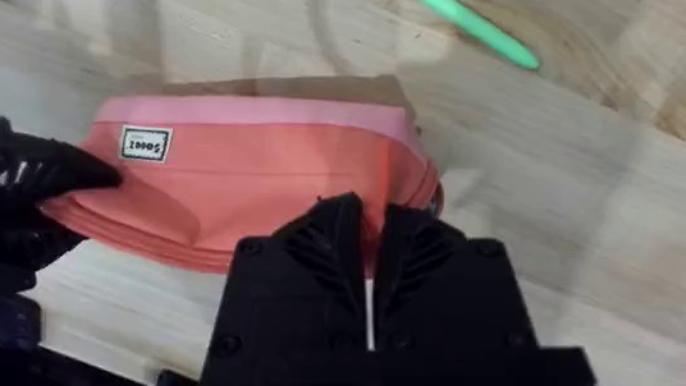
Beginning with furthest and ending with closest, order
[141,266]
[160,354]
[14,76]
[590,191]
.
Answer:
[160,354] > [141,266] > [14,76] > [590,191]

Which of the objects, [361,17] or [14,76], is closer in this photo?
[361,17]

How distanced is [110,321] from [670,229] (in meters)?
0.47

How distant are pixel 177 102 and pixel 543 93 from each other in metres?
0.22

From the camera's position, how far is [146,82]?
12.40 inches

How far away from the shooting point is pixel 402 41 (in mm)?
267

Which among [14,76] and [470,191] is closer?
[470,191]

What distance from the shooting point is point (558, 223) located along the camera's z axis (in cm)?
31.0

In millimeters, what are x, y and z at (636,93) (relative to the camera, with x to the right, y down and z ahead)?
(167, -56, 256)

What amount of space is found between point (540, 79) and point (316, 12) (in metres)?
0.14

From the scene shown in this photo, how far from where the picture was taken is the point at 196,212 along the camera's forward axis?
0.842ft

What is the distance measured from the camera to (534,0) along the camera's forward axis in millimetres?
242

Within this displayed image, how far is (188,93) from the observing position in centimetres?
31.3

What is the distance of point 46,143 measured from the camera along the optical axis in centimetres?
25.0

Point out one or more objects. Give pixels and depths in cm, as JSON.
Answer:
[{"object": "bag", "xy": [247, 175], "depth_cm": 24.8}]

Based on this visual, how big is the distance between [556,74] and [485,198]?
92 millimetres

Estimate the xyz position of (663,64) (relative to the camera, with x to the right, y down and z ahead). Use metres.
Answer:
(0.175, -0.070, 0.245)

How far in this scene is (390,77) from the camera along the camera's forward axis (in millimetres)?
280
